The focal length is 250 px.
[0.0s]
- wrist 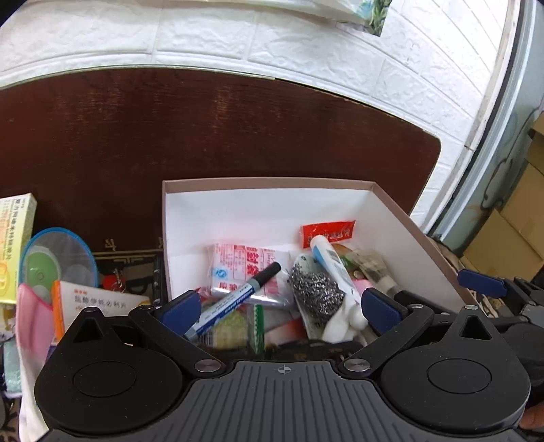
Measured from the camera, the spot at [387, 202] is thirty-five centimetres away.
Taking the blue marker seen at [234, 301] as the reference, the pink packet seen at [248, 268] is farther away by five centimetres.
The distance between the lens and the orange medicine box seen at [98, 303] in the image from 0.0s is eighteen centimetres.
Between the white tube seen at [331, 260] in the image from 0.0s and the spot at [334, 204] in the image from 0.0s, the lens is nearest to the white tube seen at [331, 260] in the image from 0.0s.
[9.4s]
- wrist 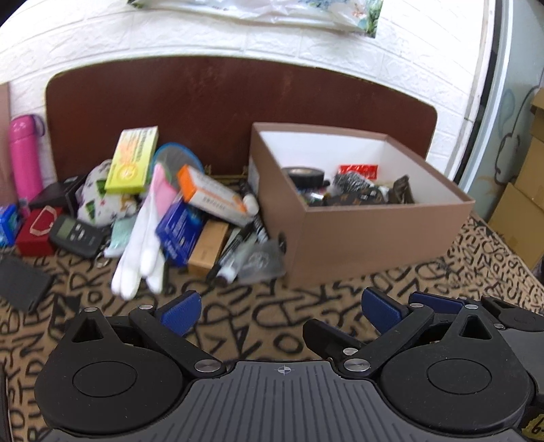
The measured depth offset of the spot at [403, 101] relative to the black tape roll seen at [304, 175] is nine centimetres.
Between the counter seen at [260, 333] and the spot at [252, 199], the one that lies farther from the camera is the spot at [252, 199].
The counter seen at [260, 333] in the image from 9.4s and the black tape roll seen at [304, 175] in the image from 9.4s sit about twenty-four centimetres from each other.
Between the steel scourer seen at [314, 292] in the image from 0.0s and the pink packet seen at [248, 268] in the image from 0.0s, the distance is nine centimetres.
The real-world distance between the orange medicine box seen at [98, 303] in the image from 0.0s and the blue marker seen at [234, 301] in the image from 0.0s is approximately thirteen centimetres.
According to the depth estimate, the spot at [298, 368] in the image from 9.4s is six centimetres from the camera.
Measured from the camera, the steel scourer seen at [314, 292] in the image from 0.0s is twenty-five centimetres away.
